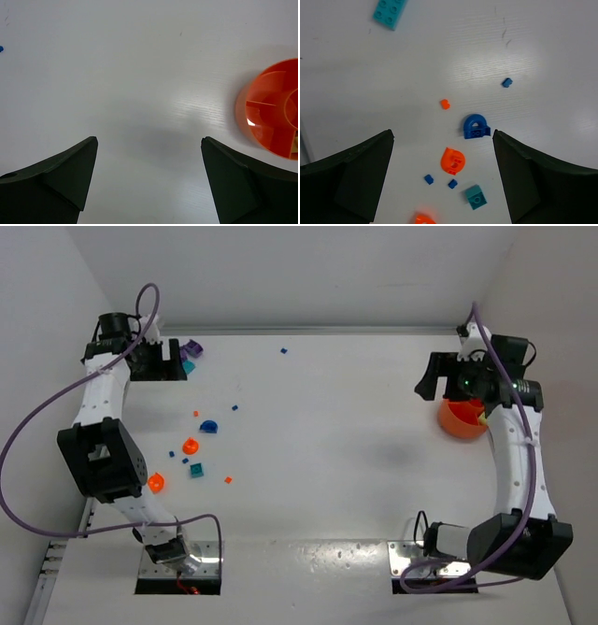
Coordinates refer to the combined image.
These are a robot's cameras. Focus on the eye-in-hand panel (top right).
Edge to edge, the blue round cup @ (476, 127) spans 1.8 inches.
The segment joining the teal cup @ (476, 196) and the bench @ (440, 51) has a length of 10.6 inches.
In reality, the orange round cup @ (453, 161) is 1.8 inches wide.
